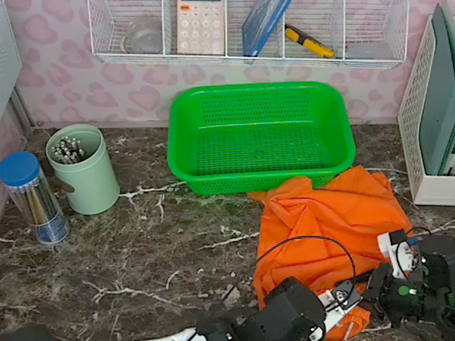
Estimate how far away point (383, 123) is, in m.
1.248
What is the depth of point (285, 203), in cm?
100.0
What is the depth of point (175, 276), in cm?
98.5
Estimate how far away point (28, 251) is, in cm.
102.5
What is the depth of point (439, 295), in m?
0.745
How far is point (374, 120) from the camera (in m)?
1.258
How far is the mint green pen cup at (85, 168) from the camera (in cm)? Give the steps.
Real span ≈ 10.3 cm
Opposite edges: (61, 179), (109, 156)
Span in pixels = √((109 − 61)² + (179 − 156)²) = 53 px
Focal length ≈ 530 px
Distance from the camera = focal length × real span / span in pixels = 530 × 10.3 / 53 = 103.0 cm
